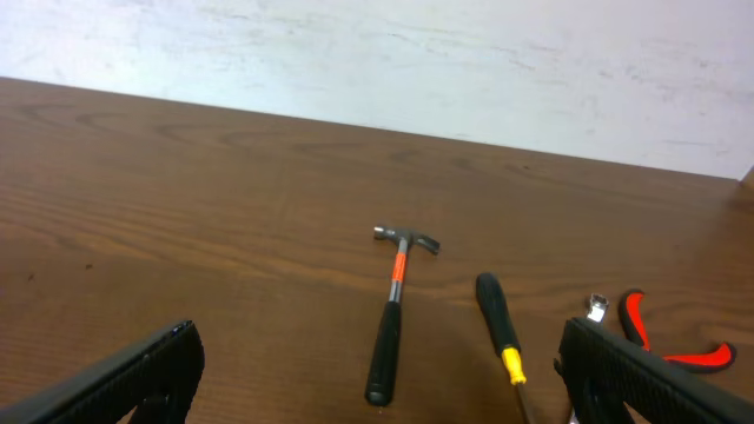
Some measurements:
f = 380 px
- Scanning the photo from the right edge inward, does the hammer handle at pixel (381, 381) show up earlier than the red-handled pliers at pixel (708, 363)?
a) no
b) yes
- a
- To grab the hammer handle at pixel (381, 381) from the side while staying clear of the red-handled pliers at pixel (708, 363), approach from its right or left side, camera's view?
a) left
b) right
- a
